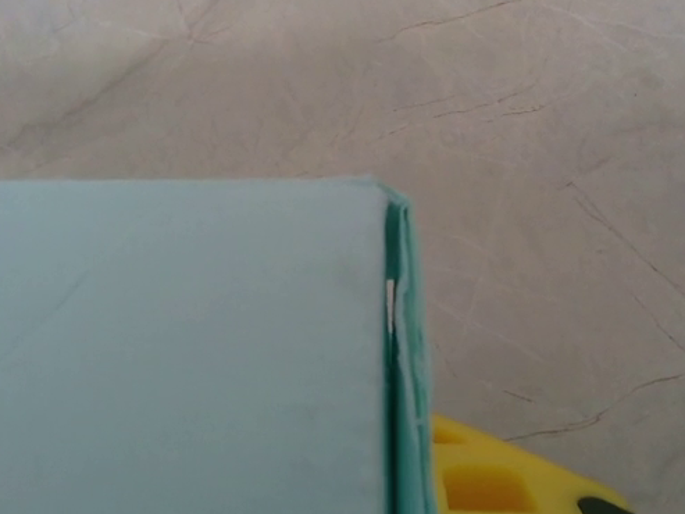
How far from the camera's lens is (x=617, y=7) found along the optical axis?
0.14 m

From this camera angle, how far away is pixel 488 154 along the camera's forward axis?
0.15 metres

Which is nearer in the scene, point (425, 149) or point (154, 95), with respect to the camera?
point (425, 149)

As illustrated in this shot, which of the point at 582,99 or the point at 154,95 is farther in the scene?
the point at 154,95

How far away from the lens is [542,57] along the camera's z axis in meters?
0.15

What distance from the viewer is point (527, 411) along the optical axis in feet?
0.43

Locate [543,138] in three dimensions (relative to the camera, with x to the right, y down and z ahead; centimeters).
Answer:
(5.5, -3.2, 14.4)

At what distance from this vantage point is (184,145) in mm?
179

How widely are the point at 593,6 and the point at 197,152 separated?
0.13 meters

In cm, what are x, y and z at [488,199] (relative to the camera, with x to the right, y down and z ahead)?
(3.9, -1.6, 14.5)

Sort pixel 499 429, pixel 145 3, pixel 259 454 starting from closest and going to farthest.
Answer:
pixel 259 454, pixel 499 429, pixel 145 3

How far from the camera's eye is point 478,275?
14.1cm

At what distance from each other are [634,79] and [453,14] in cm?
5.6

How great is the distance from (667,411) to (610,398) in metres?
0.01

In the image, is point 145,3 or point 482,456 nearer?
point 482,456

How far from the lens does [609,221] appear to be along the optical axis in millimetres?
134

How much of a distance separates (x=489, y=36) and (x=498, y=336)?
0.285ft

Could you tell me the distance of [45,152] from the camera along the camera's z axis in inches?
7.71

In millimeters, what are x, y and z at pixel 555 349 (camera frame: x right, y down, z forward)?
(52, 23, 132)

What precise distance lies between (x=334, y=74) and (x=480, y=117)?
48 mm

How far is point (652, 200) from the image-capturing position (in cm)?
13.2

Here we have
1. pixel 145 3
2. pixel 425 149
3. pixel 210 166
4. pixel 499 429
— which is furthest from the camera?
pixel 145 3
